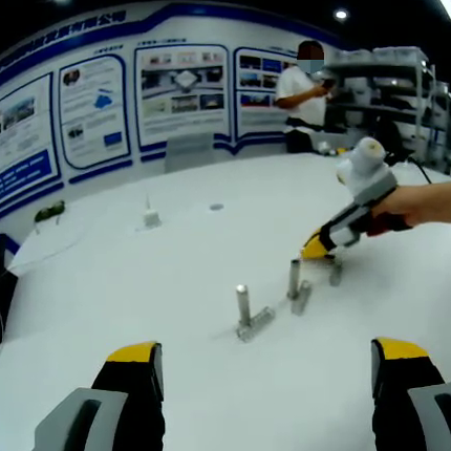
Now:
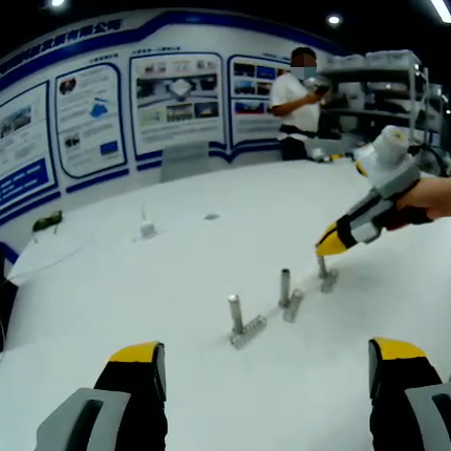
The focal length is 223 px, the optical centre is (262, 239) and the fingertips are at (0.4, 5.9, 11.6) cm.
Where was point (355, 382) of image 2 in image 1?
[357, 381]
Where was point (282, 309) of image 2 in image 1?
[290, 302]
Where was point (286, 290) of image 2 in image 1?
[295, 281]
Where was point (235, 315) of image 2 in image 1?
[242, 306]
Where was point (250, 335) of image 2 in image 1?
[257, 328]
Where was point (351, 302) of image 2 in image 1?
[359, 296]
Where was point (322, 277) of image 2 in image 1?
[331, 269]
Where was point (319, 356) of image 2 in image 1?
[325, 351]
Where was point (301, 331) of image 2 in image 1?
[308, 325]
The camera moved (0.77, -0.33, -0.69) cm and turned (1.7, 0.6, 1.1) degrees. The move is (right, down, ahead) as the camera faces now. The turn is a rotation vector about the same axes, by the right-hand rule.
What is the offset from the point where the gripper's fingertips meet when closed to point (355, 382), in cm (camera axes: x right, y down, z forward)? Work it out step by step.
Match in image 1: (357, 381)
Lens distortion: too large to triangulate
Depth ≈ 18.5 cm
Right of the camera ≈ 9.8 cm
Down from the camera ≈ 15.1 cm
Offset = (right, down, depth) - fingertips = (9.8, 15.1, 18.5) - (0.4, 5.9, 11.6) = (9.4, 9.2, 6.9) cm
Between the fingers? no
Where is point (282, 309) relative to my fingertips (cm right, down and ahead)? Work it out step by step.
Match in image 1: (290, 302)
Lens distortion: small
Without the rotation = (290, 302) rotated by (-1.7, -0.6, -1.1) degrees = (289, 309)
Disparity in x = 289 - 282 = 7 px, too small to triangulate
Depth ≈ 29.2 cm
Right of the camera ≈ 2.7 cm
Down from the camera ≈ 9.6 cm
Offset = (right, down, depth) - fingertips = (2.7, 9.6, 29.2) - (0.4, 5.9, 11.6) = (2.3, 3.7, 17.6) cm
Between the fingers? no
